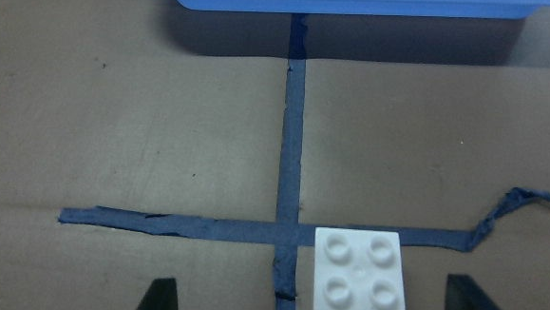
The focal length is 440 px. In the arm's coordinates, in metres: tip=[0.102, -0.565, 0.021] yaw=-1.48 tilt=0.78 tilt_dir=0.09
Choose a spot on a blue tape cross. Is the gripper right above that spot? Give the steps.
Blue tape cross: pixel (288, 233)
Spot straight below the gripper: (308, 287)
Error right in the picture ≈ -0.006 m
Error up in the picture ≈ 0.030 m
Picture right, in the arm's axes = (cos(yaw), sin(yaw)) = (cos(-1.48), sin(-1.48)) = (0.091, -0.996)
Picture up, in the arm's axes = (-sin(yaw), cos(yaw)) = (0.996, 0.091)
Move = error right × picture right + error up × picture up = -0.006 × (0.091, -0.996) + 0.030 × (0.996, 0.091) = (0.029, 0.009) m
Target = tip + move = (0.102, -0.565) + (0.029, 0.009) = (0.131, -0.556) m
Length of the move = √(0.029² + 0.009²) = 0.030 m
Lined up (within 0.02 m)? 0.030 ≥ 0.02, so no
